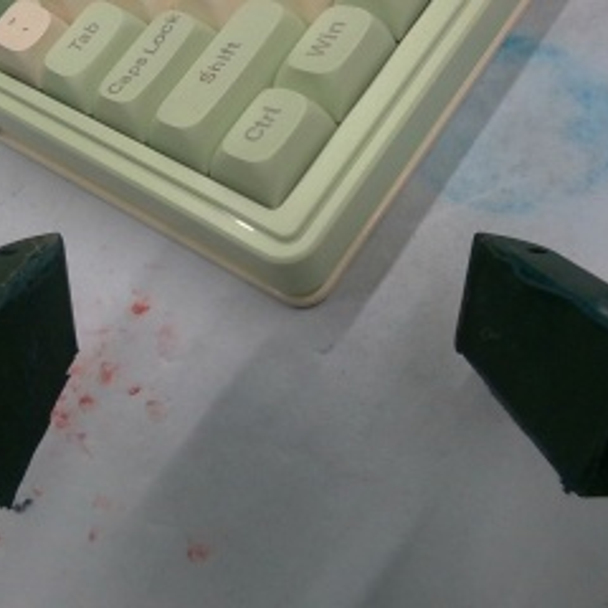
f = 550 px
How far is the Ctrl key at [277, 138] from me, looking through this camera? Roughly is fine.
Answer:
11 centimetres
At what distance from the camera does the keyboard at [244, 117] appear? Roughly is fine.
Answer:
11 centimetres
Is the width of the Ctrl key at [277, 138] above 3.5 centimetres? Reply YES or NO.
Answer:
NO
